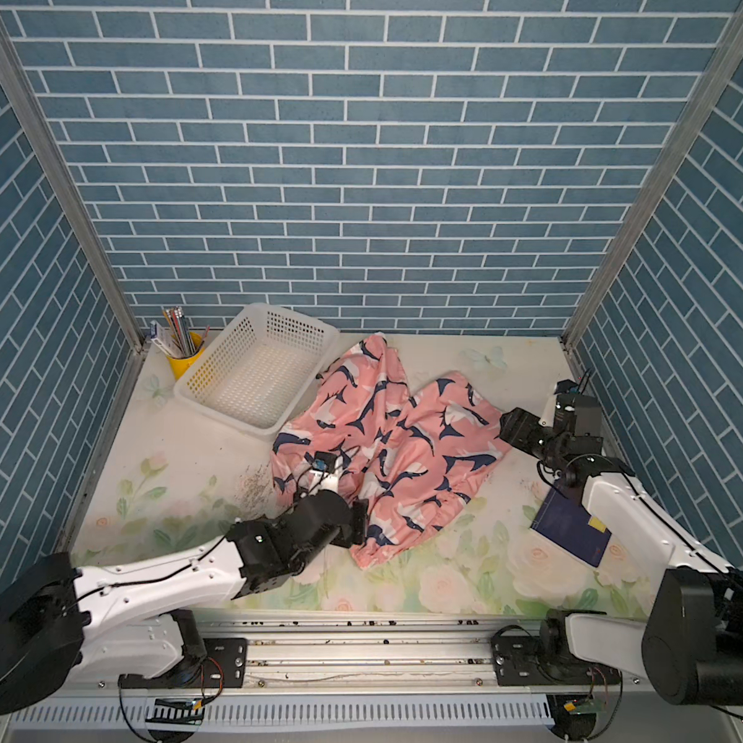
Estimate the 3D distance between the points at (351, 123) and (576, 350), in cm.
86.3
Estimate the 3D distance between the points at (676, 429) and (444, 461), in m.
0.447
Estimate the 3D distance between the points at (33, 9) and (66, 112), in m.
0.149
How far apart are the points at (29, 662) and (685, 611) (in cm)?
59.2
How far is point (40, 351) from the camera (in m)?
0.863
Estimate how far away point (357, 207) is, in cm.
96.8
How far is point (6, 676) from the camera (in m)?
0.407
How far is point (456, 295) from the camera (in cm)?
116.4
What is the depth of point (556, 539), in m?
0.883
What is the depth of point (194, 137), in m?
0.864
